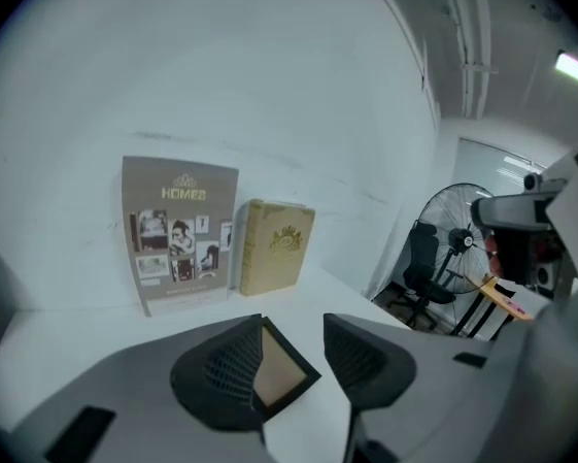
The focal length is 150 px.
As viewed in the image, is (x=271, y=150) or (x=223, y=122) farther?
(x=271, y=150)

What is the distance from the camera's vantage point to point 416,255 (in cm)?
141.5

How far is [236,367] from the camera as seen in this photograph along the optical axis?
0.060m

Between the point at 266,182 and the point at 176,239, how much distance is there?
205mm

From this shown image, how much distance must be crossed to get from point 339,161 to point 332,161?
0.036 metres

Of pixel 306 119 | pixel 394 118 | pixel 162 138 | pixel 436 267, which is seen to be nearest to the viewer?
pixel 162 138

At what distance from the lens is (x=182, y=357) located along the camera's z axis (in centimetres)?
4.0

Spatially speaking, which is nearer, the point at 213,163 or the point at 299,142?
the point at 213,163

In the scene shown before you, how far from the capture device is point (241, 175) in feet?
0.941

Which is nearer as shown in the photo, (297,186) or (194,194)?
(194,194)

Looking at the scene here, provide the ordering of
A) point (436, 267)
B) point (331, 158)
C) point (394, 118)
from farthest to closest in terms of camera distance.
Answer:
point (436, 267), point (394, 118), point (331, 158)

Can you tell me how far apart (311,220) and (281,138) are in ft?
0.654

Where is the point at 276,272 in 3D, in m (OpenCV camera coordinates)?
(-0.031, 0.101, 0.374)

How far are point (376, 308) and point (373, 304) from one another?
0.018 m

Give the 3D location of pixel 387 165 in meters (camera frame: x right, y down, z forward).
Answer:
(0.483, -0.328, 0.657)

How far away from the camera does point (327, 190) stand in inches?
17.71

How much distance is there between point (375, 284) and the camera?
54.95 inches

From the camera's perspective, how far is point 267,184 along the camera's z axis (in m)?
0.328

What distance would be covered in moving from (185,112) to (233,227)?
22.5 cm

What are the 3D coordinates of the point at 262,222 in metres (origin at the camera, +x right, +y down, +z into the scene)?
(-0.052, -0.018, 0.299)

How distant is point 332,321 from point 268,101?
1.189 ft

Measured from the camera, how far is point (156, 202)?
183mm

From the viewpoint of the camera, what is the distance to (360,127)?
0.441 m
